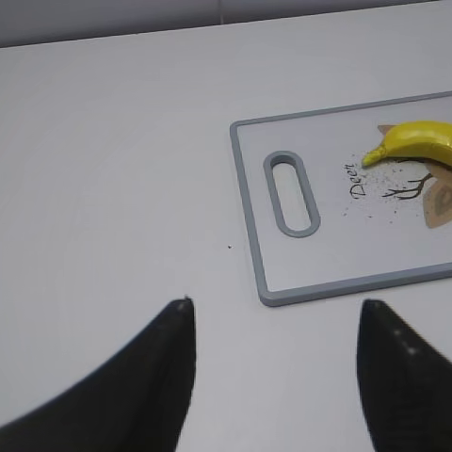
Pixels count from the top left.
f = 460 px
[INFO] camera depth of the board located at (388, 273): 367mm
[INFO] sideways alignment to the board located at (388, 273): 93mm right
